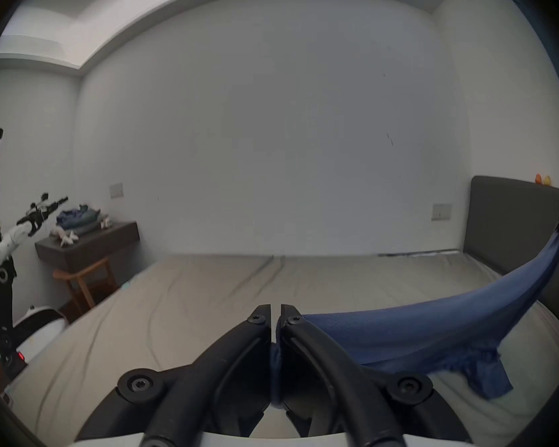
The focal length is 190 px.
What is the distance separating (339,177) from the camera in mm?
905

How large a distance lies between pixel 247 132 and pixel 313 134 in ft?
1.092

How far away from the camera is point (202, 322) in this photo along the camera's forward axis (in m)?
0.539

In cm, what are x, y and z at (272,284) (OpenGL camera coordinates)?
(-2.9, -25.4, -77.0)

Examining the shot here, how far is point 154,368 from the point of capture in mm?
333

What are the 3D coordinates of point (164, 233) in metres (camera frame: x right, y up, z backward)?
(-0.733, -0.065, -1.071)

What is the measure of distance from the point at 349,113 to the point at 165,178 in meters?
1.086

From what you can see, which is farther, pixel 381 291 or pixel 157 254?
pixel 157 254

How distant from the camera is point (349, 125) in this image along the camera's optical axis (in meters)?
0.835

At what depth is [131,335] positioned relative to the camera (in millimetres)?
425

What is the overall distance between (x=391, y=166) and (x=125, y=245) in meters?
1.669

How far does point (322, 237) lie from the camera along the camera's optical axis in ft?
3.246

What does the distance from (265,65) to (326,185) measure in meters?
0.734

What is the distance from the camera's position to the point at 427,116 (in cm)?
75.8

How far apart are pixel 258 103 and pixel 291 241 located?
2.443ft

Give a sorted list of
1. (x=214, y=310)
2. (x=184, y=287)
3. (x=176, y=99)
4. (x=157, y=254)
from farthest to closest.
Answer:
(x=157, y=254), (x=176, y=99), (x=184, y=287), (x=214, y=310)

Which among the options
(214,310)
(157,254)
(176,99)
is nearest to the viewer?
(214,310)

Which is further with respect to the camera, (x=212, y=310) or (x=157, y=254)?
(x=157, y=254)

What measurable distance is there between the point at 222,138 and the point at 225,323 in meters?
0.854

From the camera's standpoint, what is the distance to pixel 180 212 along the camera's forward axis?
1.024 metres

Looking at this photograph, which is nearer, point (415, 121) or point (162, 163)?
point (415, 121)

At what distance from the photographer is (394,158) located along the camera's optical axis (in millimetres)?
848

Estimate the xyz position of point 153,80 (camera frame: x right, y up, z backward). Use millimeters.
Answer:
(-815, 936, -821)
